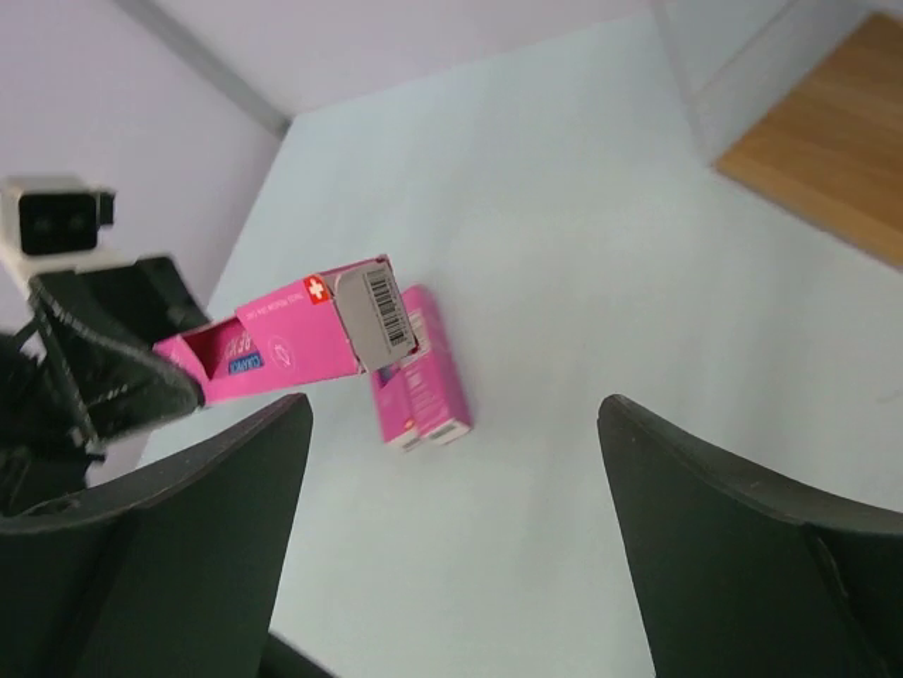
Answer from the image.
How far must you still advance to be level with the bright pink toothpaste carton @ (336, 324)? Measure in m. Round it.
That'd be 0.04m.
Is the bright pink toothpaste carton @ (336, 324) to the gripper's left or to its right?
Left.
